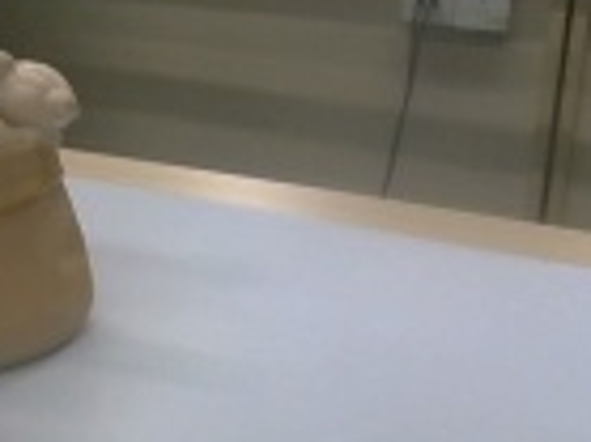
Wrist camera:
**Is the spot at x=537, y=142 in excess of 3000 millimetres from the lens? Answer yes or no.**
No.

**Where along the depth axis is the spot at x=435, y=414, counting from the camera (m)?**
The depth is 0.309 metres.

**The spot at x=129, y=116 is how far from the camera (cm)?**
The camera is 185.5 centimetres from the spot at x=129, y=116.

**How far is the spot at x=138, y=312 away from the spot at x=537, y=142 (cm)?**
125.1 centimetres or so.

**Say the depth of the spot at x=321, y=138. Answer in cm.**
About 169.5 centimetres.

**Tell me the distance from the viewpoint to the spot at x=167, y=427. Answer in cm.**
30.3 centimetres from the camera.

